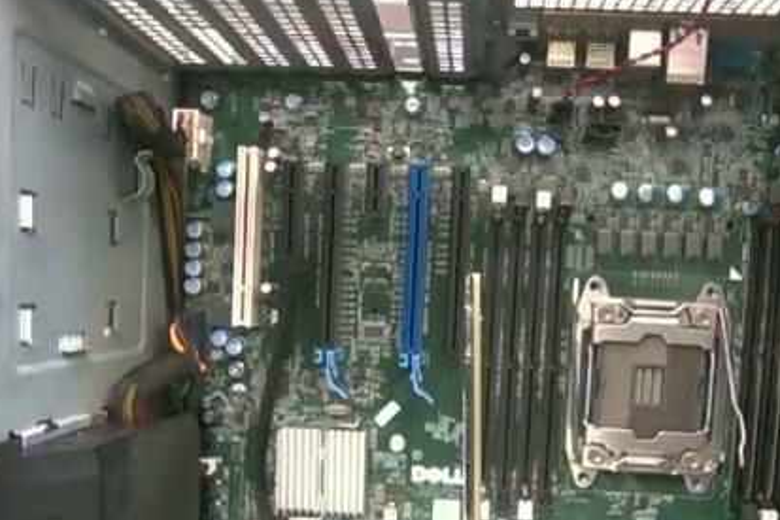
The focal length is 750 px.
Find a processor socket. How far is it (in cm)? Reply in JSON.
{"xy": [648, 403], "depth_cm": 36.1}
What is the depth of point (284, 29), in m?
0.299
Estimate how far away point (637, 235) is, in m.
0.357
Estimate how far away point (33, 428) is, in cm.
26.0
